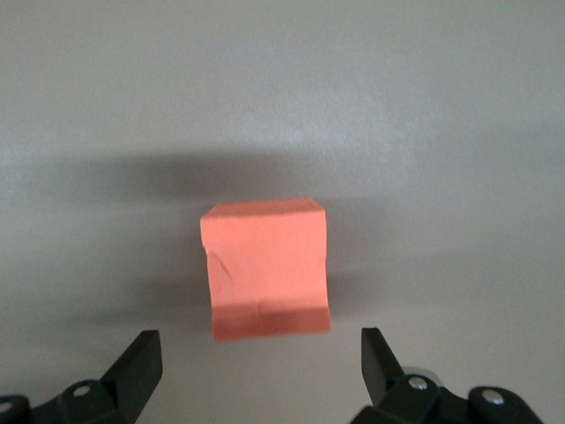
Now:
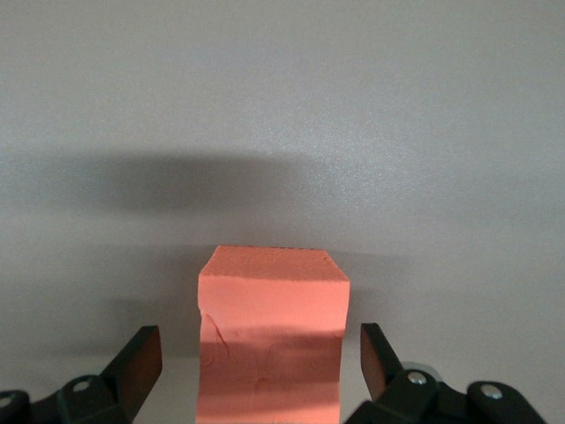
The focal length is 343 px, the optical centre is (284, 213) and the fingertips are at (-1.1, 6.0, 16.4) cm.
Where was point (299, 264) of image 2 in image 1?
[286, 207]
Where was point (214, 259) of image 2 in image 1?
[213, 211]
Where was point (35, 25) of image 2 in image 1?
[32, 27]
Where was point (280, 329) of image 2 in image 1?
[272, 258]
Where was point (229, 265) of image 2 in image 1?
[226, 213]
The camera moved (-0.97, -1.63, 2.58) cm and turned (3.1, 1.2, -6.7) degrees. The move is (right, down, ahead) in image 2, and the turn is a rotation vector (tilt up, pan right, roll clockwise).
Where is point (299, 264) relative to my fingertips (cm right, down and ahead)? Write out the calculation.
In image 1: (286, 207)
Lens distortion: small
Without the rotation = (286, 207) rotated by (-3.1, -1.2, 6.7) degrees = (278, 225)
Shift in y = 225 − 264 = -39 px
Pixels from centre = 225 − 213 = 12 px
Depth = (focal length × move down − pixels from centre × move ahead) / shift = (343 × (-1.63) − 12 × 2.58) / (-39) = (-559.09 − 30.96) / (-39) = -590.05 / (-39) = 15.1 cm
Right of the camera = (x − centre x) × depth / focal length = (299 − 284) × 15.1 / 343 = 0.7 cm
Down from the camera = (y − centre y) × depth / focal length = (264 − 213) × 15.1 / 343 = 2.2 cm
Offset = (right, down, depth) − fingertips = (0.7, 2.2, 15.1) − (-1.1, 6.0, 16.4) = (1.8, -3.8, -1.3) cm
If I closed now, would that point be between the fingertips? no
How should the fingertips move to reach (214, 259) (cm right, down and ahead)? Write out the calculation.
In image 1: (213, 211)
Lens distortion: small
Without the rotation = (213, 211) rotated by (-3.1, -1.2, 6.7) degrees = (205, 221)
Shift in y = 221 − 259 = -38 px
Pixels from centre = 221 − 213 = 8 px
Depth = (focal length × move down − pixels from centre × move ahead) / shift = (343 × (-1.63) − 8 × 2.58) / (-38) = (-559.09 − 20.64) / (-38) = -579.73 / (-38) = 15.3 cm
Right of the camera = (x − centre x) × depth / focal length = (214 − 284) × 15.3 / 343 = -3.1 cm
Down from the camera = (y − centre y) × depth / focal length = (259 − 213) × 15.3 / 343 = 2.1 cm
Offset = (right, down, depth) − fingertips = (-3.1, 2.1, 15.3) − (-1.1, 6.0, 16.4) = (-2.0, -3.9, -1.1) cm
If I closed now, would that point be between the fingertips? no
